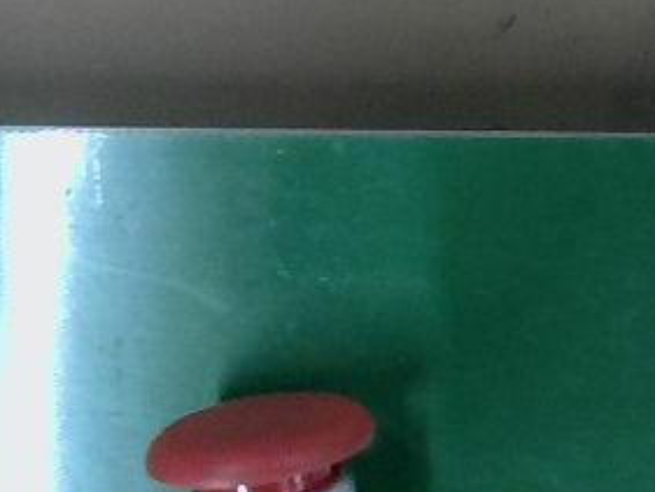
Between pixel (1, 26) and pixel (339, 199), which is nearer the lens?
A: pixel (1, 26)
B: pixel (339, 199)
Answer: B: pixel (339, 199)
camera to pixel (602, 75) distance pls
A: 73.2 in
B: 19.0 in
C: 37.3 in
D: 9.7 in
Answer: D: 9.7 in
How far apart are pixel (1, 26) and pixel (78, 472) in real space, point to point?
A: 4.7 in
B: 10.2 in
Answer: A: 4.7 in
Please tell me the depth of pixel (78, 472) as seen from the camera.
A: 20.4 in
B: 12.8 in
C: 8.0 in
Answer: C: 8.0 in
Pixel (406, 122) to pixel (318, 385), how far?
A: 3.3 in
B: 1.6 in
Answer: A: 3.3 in
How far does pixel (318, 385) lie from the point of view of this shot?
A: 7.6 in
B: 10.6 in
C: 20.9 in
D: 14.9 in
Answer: A: 7.6 in
